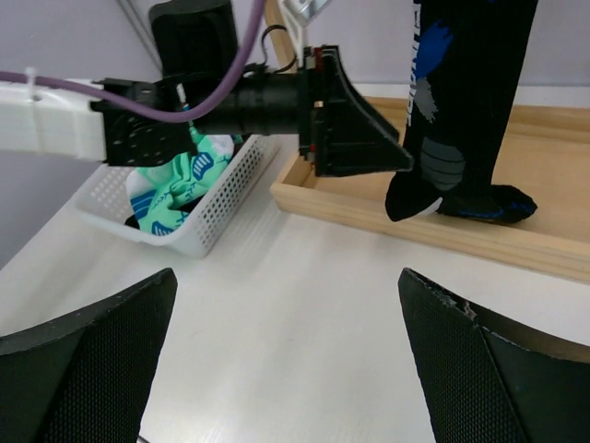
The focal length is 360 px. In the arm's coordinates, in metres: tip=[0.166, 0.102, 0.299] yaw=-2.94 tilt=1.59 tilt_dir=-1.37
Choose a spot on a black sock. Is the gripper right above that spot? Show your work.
Black sock: at (472, 41)
Spot straight below the gripper: (368, 426)
Error right in the image: about 0.121 m
Error up in the image: about 0.153 m
Image right, in the arm's axes = (cos(yaw), sin(yaw)) = (cos(-2.94), sin(-2.94)) = (-0.980, -0.200)
Image up, in the arm's axes = (-sin(yaw), cos(yaw)) = (0.200, -0.980)
Move = error right * image right + error up * image up = 0.121 * (-0.980, -0.200) + 0.153 * (0.200, -0.980) = (-0.088, -0.174) m
Target = tip + move = (0.166, 0.102) + (-0.088, -0.174) = (0.078, -0.072) m
Length of the move = sqrt((-0.088)^2 + (-0.174)^2) = 0.195 m
Lined up (within 0.02 m)? 0.195 >= 0.02, so no
